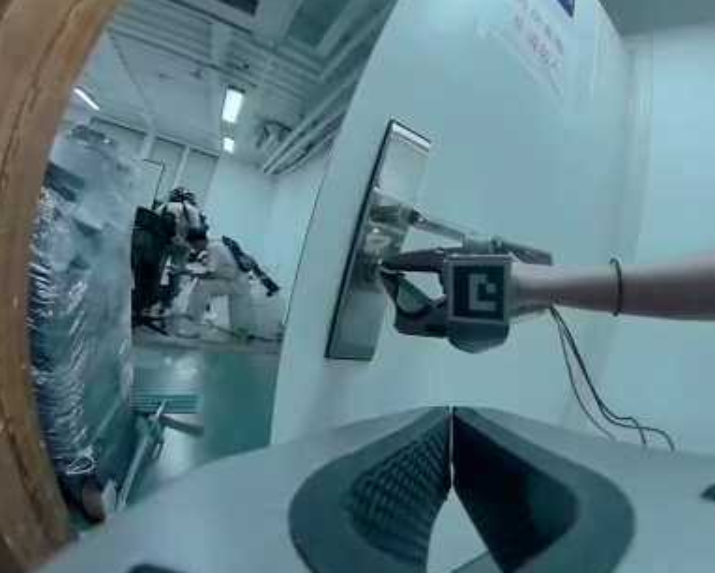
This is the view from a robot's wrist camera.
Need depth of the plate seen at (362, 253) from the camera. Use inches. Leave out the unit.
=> 13.7
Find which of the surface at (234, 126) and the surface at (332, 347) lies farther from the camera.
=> surface at (234, 126)
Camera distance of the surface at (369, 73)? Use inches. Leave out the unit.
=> 11.6
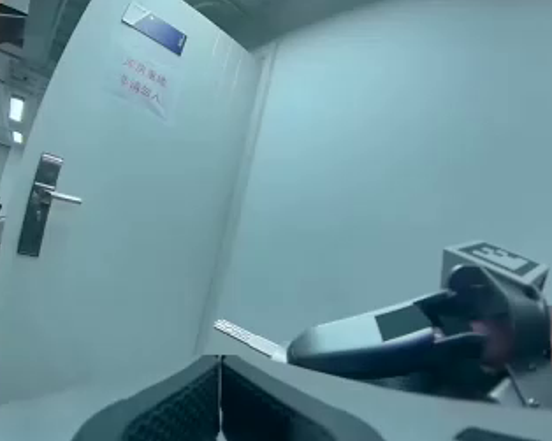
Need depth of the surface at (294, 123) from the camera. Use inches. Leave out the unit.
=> 47.0
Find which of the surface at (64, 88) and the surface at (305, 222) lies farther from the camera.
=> surface at (305, 222)
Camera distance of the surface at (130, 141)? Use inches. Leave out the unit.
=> 35.0
